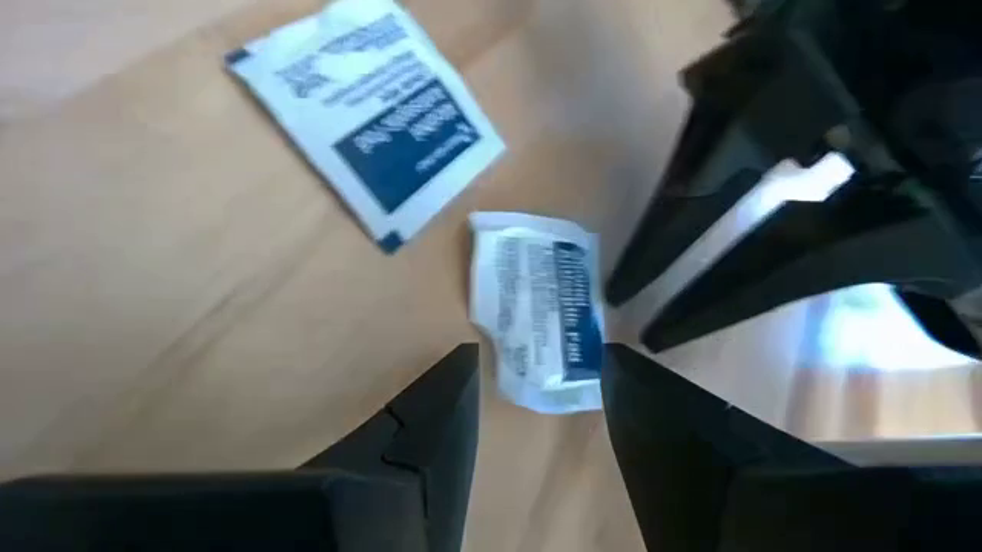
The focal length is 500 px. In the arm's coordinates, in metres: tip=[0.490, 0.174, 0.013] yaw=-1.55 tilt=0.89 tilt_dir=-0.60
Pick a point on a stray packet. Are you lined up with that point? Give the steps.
Stray packet: pixel (537, 307)
Where the gripper would land if lowered vertically: (505, 369)
Offset right in the image ≈ 0.007 m
Offset up in the image ≈ 0.016 m
Image right, in the arm's axes = (cos(yaw), sin(yaw)) = (cos(-1.55), sin(-1.55)) = (0.021, -1.000)
Image up, in the arm's axes = (-sin(yaw), cos(yaw)) = (1.000, 0.021)
Move = offset right × image right + offset up × image up = 0.007 × (0.021, -1.000) + 0.016 × (1.000, 0.021) = (0.016, -0.007) m
New position = tip + move = (0.490, 0.174) + (0.016, -0.007) = (0.506, 0.167) m
Length of the move = √(0.016² + (-0.007)²) = 0.017 m
Lined up (within 0.02 m)? 0.017 < 0.02, so yes
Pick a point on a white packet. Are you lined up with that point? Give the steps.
White packet: pixel (349, 75)
Where the gripper would land if lowered vertically: (505, 369)
Offset right in the image ≈ -0.047 m
Offset up in the image ≈ 0.062 m
Image right, in the arm's axes = (cos(yaw), sin(yaw)) = (cos(-1.55), sin(-1.55)) = (0.021, -1.000)
Image up, in the arm's axes = (-sin(yaw), cos(yaw)) = (1.000, 0.021)
Move = offset right × image right + offset up × image up = -0.047 × (0.021, -1.000) + 0.062 × (1.000, 0.021) = (0.061, 0.048) m
New position = tip + move = (0.490, 0.174) + (0.061, 0.048) = (0.551, 0.222) m
Length of the move = √(0.061² + 0.048²) = 0.078 m
Lined up (within 0.02 m)? 0.078 ≥ 0.02, so no
